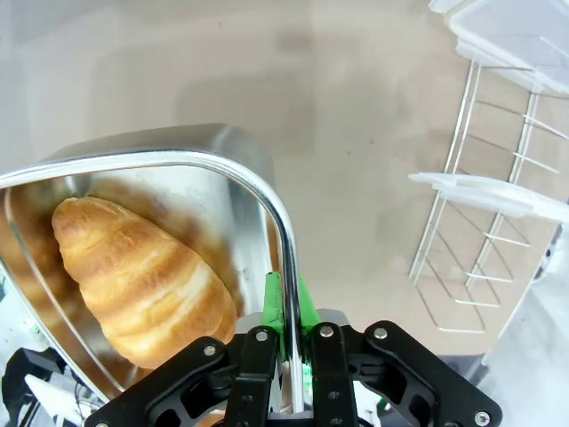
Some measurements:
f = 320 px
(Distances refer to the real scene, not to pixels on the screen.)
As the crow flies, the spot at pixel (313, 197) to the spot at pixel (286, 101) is 10.5 cm.
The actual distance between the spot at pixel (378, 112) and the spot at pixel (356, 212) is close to 11.2 cm.
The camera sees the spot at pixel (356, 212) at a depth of 35.4 cm.
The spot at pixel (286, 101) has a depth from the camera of 30.9 cm.
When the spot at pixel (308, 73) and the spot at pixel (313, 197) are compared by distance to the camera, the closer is the spot at pixel (308, 73).
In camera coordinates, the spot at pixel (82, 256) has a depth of 16.0 cm.
